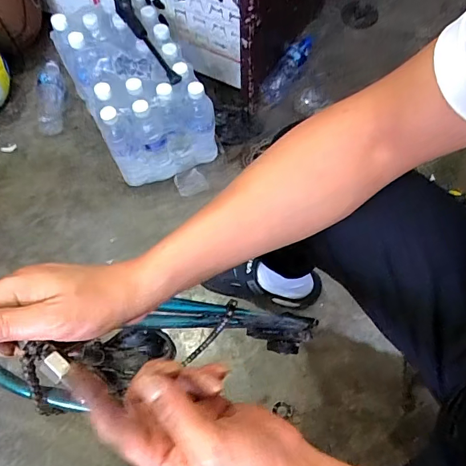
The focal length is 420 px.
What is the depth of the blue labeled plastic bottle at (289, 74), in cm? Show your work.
Opposite edges: (310, 35), (265, 105)
True size ≈ 22.4 cm
Apparent size = √((310 − 265)² + (105 − 35)²) = 83 px
Depth = focal length × true size ÷ apparent size = 420 × 22.4 ÷ 83 = 113.3 cm
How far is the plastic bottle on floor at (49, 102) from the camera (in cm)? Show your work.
Opposite edges: (50, 59), (50, 136)
True size ≈ 19.5 cm
Apparent size = 136 − 59 = 77 px
Depth = focal length × true size ÷ apparent size = 420 × 19.5 ÷ 77 = 106.4 cm
